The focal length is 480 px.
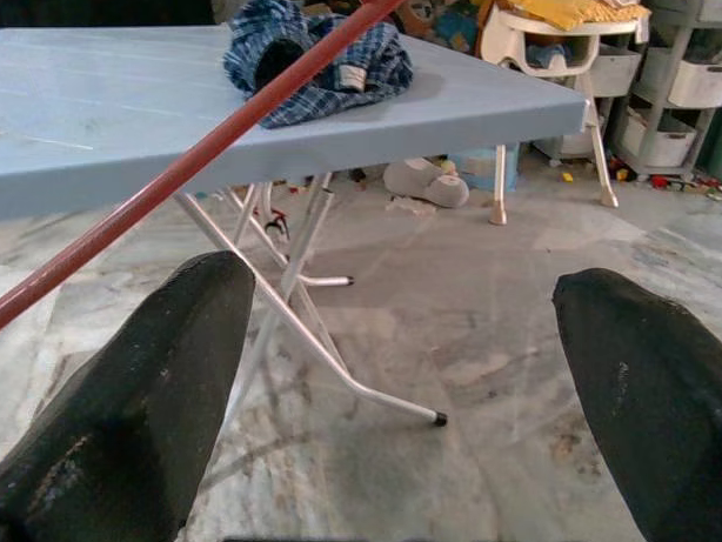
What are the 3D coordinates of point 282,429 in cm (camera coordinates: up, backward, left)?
(-35.2, -108.0, 17.5)

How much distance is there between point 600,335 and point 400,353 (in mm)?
1190

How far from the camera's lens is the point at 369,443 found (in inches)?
41.19

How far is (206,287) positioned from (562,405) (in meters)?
1.181

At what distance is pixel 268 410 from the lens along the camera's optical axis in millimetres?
1122

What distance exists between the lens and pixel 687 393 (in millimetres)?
63

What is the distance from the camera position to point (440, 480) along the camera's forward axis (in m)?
0.971

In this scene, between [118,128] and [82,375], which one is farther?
[118,128]

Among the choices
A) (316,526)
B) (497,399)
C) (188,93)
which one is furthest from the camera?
(497,399)

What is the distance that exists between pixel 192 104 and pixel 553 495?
929 millimetres

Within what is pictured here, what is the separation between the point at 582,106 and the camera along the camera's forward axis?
601 mm

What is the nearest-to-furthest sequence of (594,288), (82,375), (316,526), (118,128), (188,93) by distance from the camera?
1. (82,375)
2. (594,288)
3. (118,128)
4. (188,93)
5. (316,526)

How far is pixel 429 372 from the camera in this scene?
1200 mm

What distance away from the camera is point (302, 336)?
884 mm

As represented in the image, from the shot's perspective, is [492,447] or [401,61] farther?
[492,447]

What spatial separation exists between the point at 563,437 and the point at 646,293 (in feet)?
3.587

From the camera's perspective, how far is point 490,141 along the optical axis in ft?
1.893

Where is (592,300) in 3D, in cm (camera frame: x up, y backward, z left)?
(-0.5, -8.7, -4.1)

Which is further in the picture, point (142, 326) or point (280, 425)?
point (280, 425)

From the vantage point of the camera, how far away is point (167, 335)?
0.066 meters

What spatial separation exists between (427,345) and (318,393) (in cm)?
31.5

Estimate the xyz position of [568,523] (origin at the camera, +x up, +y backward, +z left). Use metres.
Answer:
(-0.466, -0.897, -0.382)

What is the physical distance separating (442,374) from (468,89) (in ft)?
2.470
